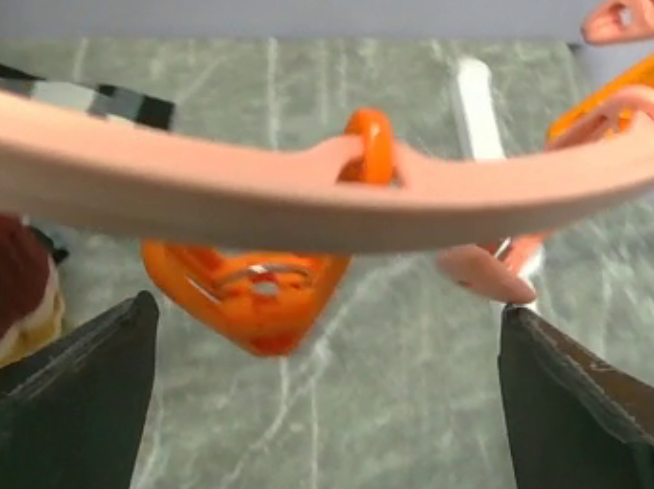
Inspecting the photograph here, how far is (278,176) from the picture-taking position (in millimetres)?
103

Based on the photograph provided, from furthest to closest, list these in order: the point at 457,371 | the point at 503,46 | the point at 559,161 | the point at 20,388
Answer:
the point at 503,46
the point at 457,371
the point at 559,161
the point at 20,388

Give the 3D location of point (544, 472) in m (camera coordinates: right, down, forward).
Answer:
(0.033, 0.035, 0.114)

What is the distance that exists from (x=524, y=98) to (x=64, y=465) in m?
0.658

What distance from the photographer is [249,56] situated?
606 mm

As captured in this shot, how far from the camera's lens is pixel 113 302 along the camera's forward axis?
475mm

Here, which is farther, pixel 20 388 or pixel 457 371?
pixel 457 371

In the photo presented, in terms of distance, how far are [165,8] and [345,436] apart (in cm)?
33.8

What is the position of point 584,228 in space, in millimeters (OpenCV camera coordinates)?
(225, -14, 645)

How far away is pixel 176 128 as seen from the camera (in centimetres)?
55.0

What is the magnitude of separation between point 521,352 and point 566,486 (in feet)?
0.104

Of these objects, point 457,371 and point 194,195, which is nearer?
point 194,195

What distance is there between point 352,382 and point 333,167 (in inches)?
16.08

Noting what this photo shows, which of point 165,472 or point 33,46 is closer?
point 165,472

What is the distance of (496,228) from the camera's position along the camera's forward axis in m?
0.124

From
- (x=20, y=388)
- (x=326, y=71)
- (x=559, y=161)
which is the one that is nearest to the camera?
(x=20, y=388)

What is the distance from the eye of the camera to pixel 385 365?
51.7cm

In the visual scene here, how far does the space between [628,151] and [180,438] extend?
372mm

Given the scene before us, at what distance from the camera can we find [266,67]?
607 millimetres

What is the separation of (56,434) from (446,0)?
62.0 cm

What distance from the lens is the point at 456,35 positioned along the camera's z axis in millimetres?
702

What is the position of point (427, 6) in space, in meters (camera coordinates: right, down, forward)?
(0.089, -0.210, 0.653)

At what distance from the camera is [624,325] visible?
609 mm
